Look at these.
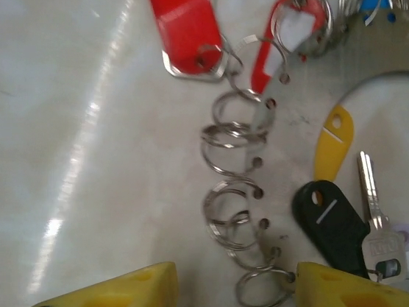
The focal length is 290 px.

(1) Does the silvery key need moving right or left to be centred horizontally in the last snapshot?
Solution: left
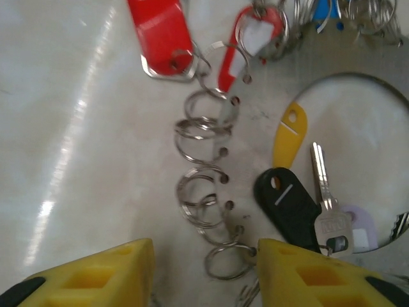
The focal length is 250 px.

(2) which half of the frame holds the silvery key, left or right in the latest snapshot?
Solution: right
